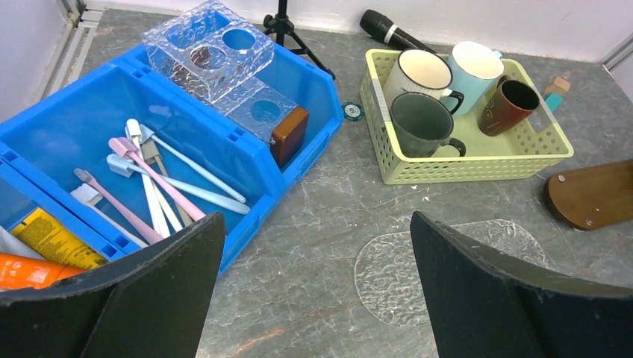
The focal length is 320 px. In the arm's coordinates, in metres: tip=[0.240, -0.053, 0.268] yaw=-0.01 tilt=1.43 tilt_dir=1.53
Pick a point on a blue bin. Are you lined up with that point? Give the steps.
Blue bin: at (56, 136)
Where the gripper would land, going straight down: (277, 311)
Error right in the image ≈ -0.251 m
Error up in the image ≈ 0.157 m
Image right, in the arm's axes = (cos(yaw), sin(yaw)) = (cos(-0.01), sin(-0.01)) = (1.000, -0.010)
Image up, in the arm's axes = (-sin(yaw), cos(yaw)) = (0.010, 1.000)
Move = error right * image right + error up * image up = -0.251 * (1.000, -0.010) + 0.157 * (0.010, 1.000) = (-0.249, 0.160) m
New position = tip + move = (0.240, -0.053) + (-0.249, 0.160) = (-0.009, 0.107) m
Length of the move = sqrt((-0.249)^2 + 0.160^2) = 0.296 m
Lined up (within 0.02 m)? 0.296 >= 0.02, so no
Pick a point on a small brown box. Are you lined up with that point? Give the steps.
Small brown box: at (289, 132)
Where the gripper would land, going straight down: (277, 311)
Error right in the image ≈ -0.003 m
Error up in the image ≈ 0.196 m
Image right, in the arm's axes = (cos(yaw), sin(yaw)) = (cos(-0.01), sin(-0.01)) = (1.000, -0.010)
Image up, in the arm's axes = (-sin(yaw), cos(yaw)) = (0.010, 1.000)
Move = error right * image right + error up * image up = -0.003 * (1.000, -0.010) + 0.196 * (0.010, 1.000) = (-0.001, 0.196) m
New position = tip + move = (0.240, -0.053) + (-0.001, 0.196) = (0.239, 0.143) m
Length of the move = sqrt((-0.001)^2 + 0.196^2) = 0.196 m
Lined up (within 0.02 m)? 0.196 >= 0.02, so no
